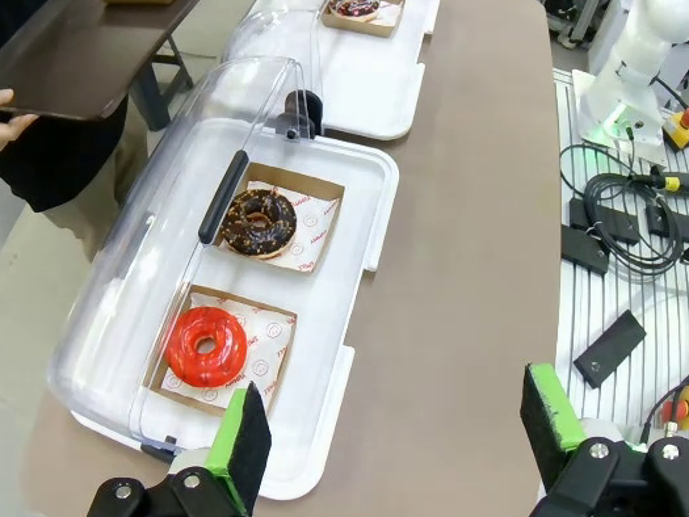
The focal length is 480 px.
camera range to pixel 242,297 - 0.53 metres
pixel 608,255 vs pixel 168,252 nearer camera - pixel 168,252
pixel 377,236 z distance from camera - 0.58 metres
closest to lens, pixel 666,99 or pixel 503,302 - pixel 503,302
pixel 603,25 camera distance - 2.00 metres
